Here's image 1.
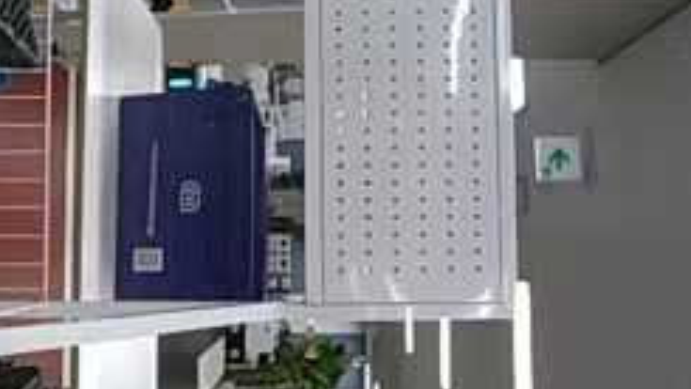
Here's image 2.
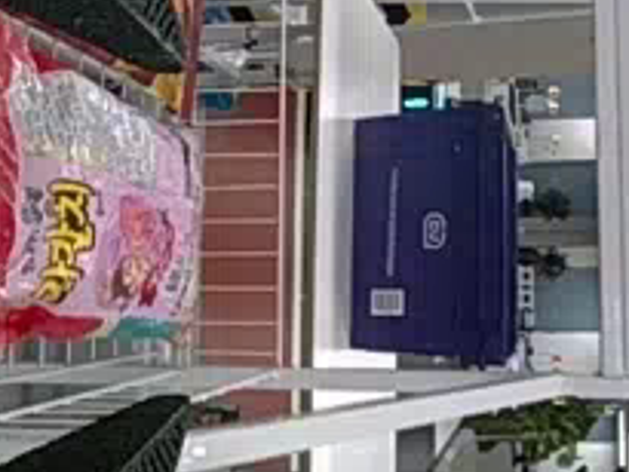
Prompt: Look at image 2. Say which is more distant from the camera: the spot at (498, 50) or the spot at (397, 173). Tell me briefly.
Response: the spot at (498, 50)

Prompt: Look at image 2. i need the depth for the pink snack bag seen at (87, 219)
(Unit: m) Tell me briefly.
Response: Estimated at 0.38 m.

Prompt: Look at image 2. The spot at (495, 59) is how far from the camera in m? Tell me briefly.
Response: It's roughly 2.48 m from the lens.

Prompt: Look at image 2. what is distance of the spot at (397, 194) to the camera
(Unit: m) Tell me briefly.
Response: 1.40 m or so.

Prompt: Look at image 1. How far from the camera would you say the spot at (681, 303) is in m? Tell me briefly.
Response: I'd say 2.52 m.

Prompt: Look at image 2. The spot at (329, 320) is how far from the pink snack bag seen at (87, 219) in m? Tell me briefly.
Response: About 0.97 m, straight-line.

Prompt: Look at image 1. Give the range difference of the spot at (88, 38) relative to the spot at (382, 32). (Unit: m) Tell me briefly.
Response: 0.70 m behind.

